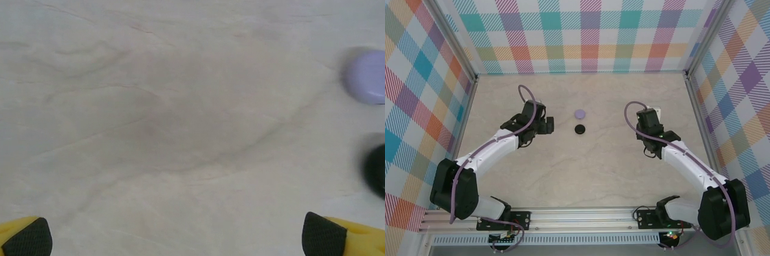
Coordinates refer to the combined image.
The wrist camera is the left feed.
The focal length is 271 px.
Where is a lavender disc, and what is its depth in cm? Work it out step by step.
Location: (372, 77)
Edge pixels: (369, 49), (369, 104)
Span in pixels = 104 - 49 = 55 px
Actual span ≈ 5.0 cm
Distance from the camera = focal length · actual span / span in pixels = 271 · 5.0 / 55 = 24.6 cm
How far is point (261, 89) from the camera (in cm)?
24.5
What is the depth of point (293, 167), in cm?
22.5
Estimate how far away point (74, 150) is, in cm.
23.1
